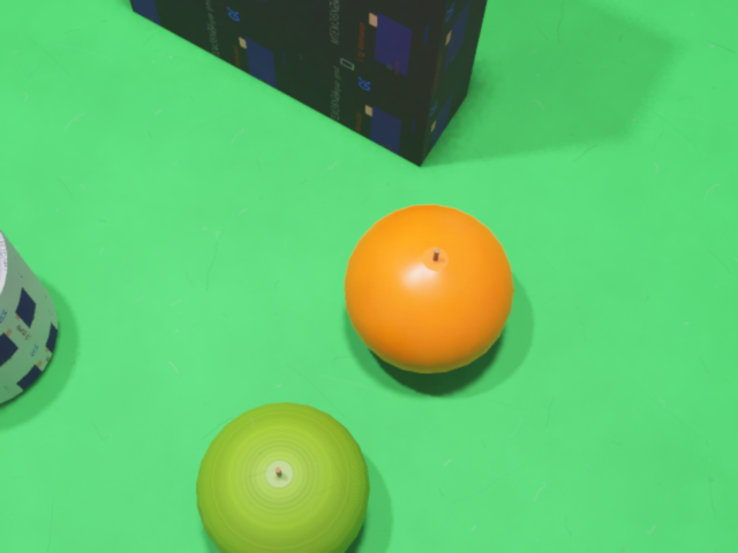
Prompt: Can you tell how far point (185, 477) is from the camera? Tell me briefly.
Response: Depth: 50.6 cm.

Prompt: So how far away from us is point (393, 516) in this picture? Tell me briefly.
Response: Around 50.1 cm.

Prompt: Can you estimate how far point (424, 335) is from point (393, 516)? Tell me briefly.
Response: I get 9.8 cm.

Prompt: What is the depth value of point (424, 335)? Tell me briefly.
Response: Roughly 46.9 cm from the viewpoint.

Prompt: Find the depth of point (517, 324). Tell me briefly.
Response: 54.0 cm, roughly.

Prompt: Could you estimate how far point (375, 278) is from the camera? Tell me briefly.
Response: It's about 47.3 cm away.

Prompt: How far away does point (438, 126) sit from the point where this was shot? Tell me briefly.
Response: That's 56.0 cm.

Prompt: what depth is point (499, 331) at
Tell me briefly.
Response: The camera is 49.0 cm from point (499, 331).

